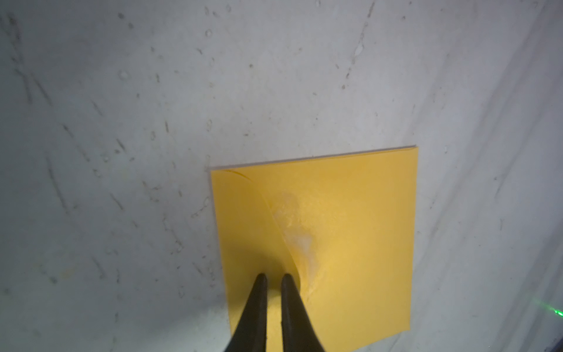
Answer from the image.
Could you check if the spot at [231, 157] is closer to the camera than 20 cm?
yes
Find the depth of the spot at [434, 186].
11.8 cm
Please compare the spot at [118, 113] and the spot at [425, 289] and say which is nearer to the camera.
the spot at [118, 113]
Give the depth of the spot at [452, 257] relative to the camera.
13.2 cm
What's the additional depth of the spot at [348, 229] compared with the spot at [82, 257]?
2.8 cm
